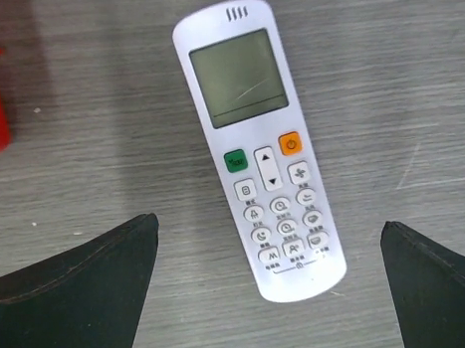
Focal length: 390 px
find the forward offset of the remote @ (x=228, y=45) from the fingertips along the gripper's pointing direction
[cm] about 7.6 cm
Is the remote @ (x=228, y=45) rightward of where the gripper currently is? no
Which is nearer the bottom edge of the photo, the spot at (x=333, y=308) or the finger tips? the spot at (x=333, y=308)
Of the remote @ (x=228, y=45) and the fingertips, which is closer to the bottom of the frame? the fingertips
